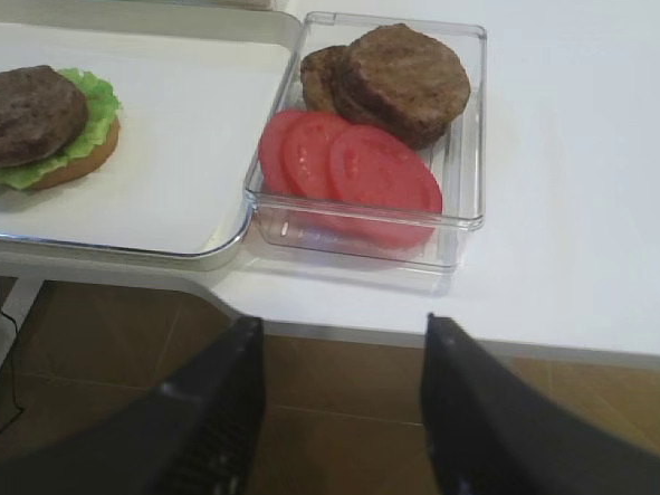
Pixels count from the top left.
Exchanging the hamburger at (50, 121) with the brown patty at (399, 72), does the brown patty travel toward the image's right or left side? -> left
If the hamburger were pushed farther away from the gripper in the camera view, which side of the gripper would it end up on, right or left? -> left
